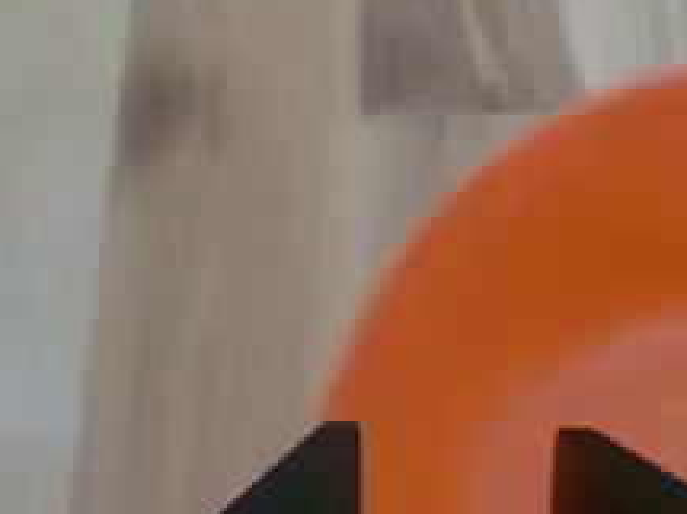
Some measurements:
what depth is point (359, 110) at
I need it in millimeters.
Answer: Close to 187 mm.
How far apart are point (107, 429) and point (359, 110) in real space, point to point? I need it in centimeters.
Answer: I get 7.0 cm.
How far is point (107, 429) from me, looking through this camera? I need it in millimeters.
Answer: It's 164 mm away.
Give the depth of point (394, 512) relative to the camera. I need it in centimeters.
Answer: 14.4 cm from the camera.
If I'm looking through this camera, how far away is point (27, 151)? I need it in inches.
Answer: About 7.4 in from the camera.
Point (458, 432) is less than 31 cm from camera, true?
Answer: Yes
